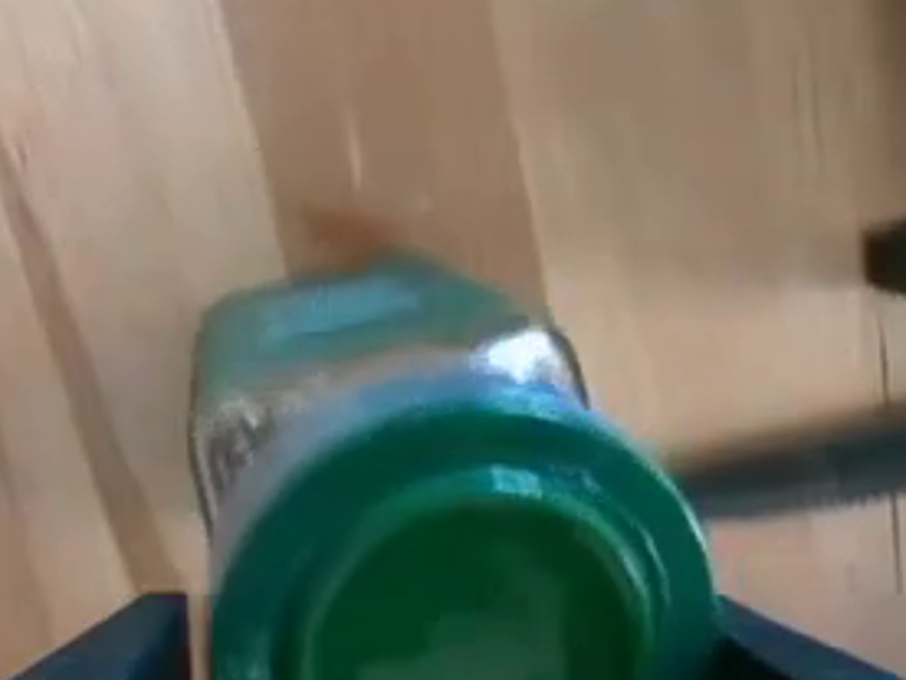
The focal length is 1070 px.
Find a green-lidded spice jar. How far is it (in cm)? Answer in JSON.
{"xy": [461, 619], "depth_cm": 8.9}
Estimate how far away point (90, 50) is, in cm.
17.2
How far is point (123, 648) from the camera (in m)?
0.090
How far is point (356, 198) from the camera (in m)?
0.184
